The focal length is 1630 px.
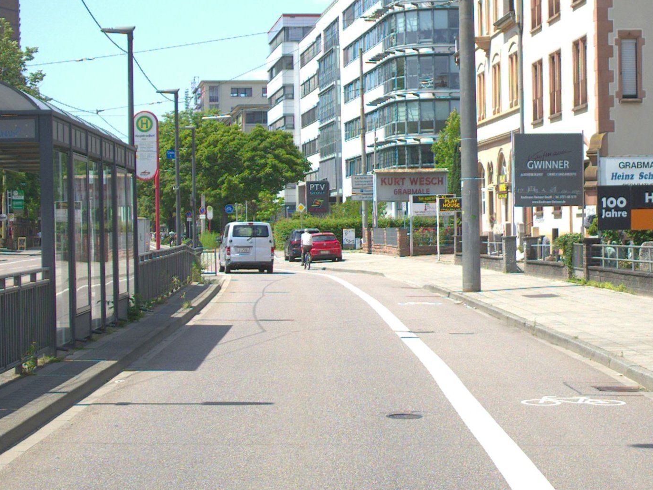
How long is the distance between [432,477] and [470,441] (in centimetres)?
173

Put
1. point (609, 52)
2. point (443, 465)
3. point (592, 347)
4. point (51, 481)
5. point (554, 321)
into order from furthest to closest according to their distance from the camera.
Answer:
point (609, 52) → point (554, 321) → point (592, 347) → point (443, 465) → point (51, 481)

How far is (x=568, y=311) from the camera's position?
1025 inches

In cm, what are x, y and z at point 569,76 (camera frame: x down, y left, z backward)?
(-579, -840, -5604)

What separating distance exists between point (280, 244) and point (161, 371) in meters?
40.3

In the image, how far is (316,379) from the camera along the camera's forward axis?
15.9 meters

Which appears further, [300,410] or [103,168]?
[103,168]

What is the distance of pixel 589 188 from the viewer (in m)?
49.4

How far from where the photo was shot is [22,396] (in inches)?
534

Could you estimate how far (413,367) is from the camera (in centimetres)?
1745

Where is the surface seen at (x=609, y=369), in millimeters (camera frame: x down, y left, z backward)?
(1309, -2978, -17083)

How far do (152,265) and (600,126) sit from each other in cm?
2795

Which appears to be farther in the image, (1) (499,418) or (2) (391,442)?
(1) (499,418)

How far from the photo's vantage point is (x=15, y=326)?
14576 millimetres

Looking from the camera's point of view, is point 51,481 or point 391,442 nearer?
point 51,481

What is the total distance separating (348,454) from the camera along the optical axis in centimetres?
1076

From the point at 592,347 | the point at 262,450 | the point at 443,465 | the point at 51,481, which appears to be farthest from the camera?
the point at 592,347

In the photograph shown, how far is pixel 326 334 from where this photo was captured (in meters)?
22.5

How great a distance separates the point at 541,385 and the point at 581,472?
5485mm

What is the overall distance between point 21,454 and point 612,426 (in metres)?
4.47

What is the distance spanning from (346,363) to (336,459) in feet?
23.8

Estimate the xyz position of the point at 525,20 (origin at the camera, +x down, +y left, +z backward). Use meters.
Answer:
(-8.70, -7.76, -63.32)

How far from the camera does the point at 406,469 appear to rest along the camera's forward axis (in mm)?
10363
